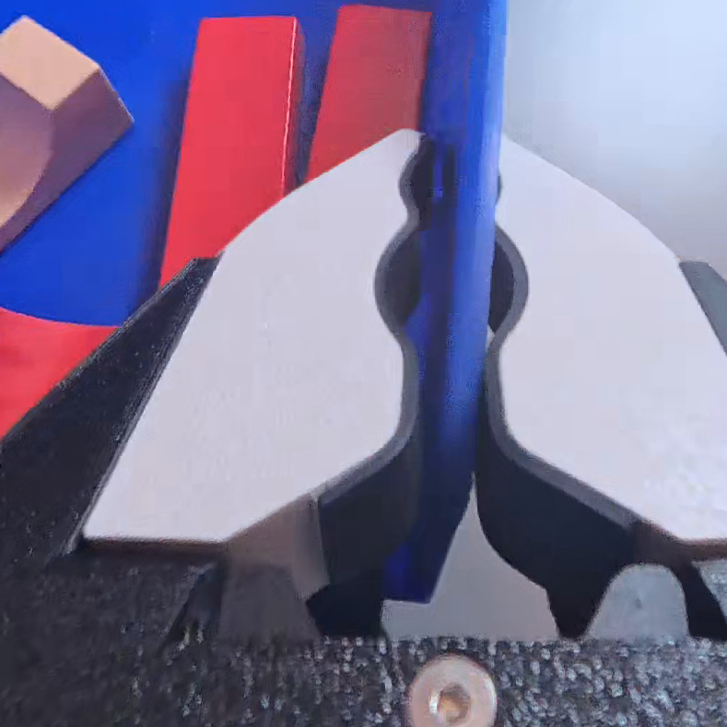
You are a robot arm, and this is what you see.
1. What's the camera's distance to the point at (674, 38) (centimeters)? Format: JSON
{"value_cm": 21.8}
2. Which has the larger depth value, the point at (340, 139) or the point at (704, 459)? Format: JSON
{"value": "point at (340, 139)"}
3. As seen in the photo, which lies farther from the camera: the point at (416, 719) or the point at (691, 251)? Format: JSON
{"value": "point at (691, 251)"}
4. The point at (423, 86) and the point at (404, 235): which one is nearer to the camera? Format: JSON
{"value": "point at (404, 235)"}
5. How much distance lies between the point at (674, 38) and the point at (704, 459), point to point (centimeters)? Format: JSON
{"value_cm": 20.0}
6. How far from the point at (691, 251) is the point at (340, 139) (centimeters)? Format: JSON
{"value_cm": 10.5}
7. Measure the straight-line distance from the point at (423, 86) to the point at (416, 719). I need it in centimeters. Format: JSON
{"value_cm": 17.4}
